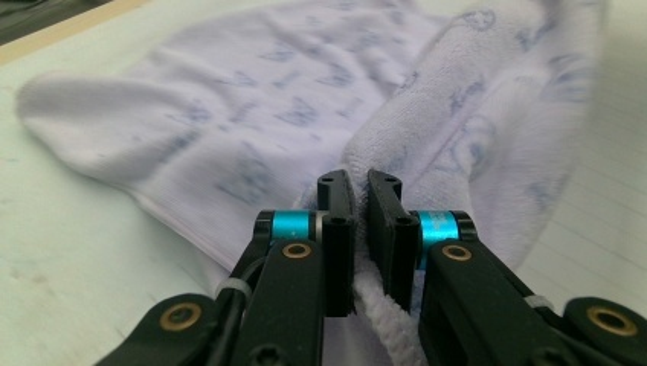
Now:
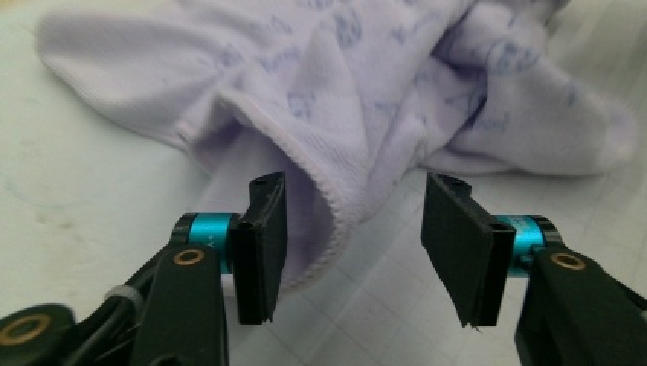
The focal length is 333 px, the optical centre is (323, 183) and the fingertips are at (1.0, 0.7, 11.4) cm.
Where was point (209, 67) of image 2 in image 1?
[179, 123]
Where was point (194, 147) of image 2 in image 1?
[157, 202]
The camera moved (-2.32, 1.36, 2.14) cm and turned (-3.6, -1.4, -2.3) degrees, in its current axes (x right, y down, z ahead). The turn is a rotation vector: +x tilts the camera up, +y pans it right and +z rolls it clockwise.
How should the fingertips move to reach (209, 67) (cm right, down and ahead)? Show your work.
In image 1: (179, 123)
Lens distortion: small
With the camera's turn undone = (179, 123) rotated by (3.6, 1.4, 2.3) degrees = (190, 96)
Shift in y = 96 − 67 = 29 px
Pixels from centre = 96 − 183 = -87 px
Depth = (focal length × move down − pixels from centre × move ahead) / shift = (333 × 1.36 − (-87) × 2.14) / 29 = (452.88 − (-186.18)) / 29 = 639.06 / 29 = 22.0 cm
Right of the camera = (x − centre x) × depth / focal length = (209 − 323) × 22.0 / 333 = -7.5 cm
Down from the camera = (y − centre y) × depth / focal length = (67 − 183) × 22.0 / 333 = -7.7 cm
Offset = (right, down, depth) − fingertips = (-7.5, -7.7, 22.0) − (1.0, 0.7, 11.4) = (-8.5, -8.4, 10.6) cm
Between the fingers? no
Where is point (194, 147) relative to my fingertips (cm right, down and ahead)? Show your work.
In image 1: (157, 202)
Lens distortion: small
With the camera's turn undone = (157, 202) rotated by (3.6, 1.4, 2.3) degrees = (167, 175)
Shift in y = 175 − 147 = 28 px
Pixels from centre = 175 − 183 = -8 px
Depth = (focal length × move down − pixels from centre × move ahead) / shift = (333 × 1.36 − (-8) × 2.14) / 28 = (452.88 − (-17.12)) / 28 = 470 / 28 = 16.8 cm
Right of the camera = (x − centre x) × depth / focal length = (194 − 323) × 16.8 / 333 = -6.5 cm
Down from the camera = (y − centre y) × depth / focal length = (147 − 183) × 16.8 / 333 = -1.8 cm
Offset = (right, down, depth) − fingertips = (-6.5, -1.8, 16.8) − (1.0, 0.7, 11.4) = (-7.5, -2.5, 5.4) cm
Between the fingers? no
